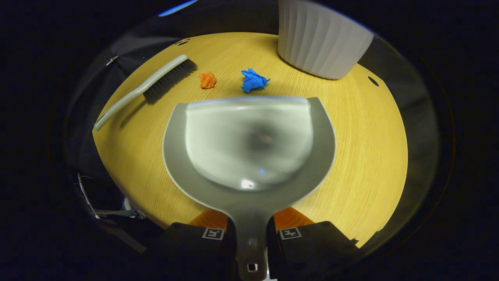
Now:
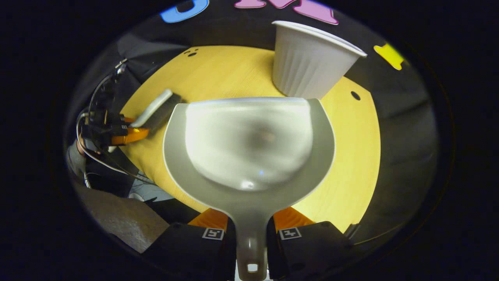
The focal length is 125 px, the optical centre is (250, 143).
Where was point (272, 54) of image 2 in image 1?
[276, 36]
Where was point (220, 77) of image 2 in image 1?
[213, 56]
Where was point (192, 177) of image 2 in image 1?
moved
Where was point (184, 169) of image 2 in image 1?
moved
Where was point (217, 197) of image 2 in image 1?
moved
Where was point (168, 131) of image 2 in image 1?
moved
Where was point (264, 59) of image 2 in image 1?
[265, 40]
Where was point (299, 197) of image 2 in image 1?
on the gripper
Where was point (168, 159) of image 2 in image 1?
moved
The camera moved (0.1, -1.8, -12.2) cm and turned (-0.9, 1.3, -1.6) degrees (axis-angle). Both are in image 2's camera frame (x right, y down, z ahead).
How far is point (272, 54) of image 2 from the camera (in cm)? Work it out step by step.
Match in image 1: (276, 36)
Lens distortion: too large to triangulate
Estimated depth ≈ 43.5 cm
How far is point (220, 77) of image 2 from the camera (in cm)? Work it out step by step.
Match in image 1: (213, 56)
Lens distortion: too large to triangulate
Estimated depth ≈ 37.6 cm
